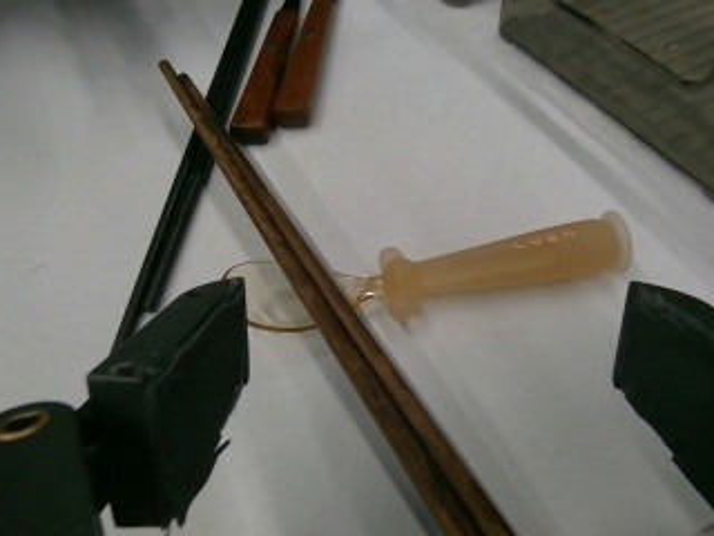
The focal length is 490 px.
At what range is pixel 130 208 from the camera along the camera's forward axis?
19.7 centimetres

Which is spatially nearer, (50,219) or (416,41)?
(50,219)

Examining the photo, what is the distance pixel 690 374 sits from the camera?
0.236 ft

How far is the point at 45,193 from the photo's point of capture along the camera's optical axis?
206 mm

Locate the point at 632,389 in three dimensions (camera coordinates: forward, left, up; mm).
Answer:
(87, -51, -23)

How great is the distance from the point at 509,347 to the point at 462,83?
136 mm

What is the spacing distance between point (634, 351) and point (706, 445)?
0.76 inches

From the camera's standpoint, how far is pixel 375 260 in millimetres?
171

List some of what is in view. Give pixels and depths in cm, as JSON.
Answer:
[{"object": "pale amber spoon", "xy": [491, 266], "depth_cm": 15.3}, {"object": "brown wooden chopsticks", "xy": [338, 324], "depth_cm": 14.8}]

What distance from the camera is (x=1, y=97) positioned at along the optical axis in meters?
0.249

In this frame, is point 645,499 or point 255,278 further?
point 255,278

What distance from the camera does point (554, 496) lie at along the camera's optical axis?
12.2 centimetres

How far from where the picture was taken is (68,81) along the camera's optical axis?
0.253 meters

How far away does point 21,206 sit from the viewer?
20.3cm

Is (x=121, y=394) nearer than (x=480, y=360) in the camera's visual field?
Yes

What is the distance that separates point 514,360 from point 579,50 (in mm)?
142

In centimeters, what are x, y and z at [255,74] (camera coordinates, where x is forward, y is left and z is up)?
(22.7, 4.7, 9.0)

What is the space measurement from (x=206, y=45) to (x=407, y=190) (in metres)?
0.153
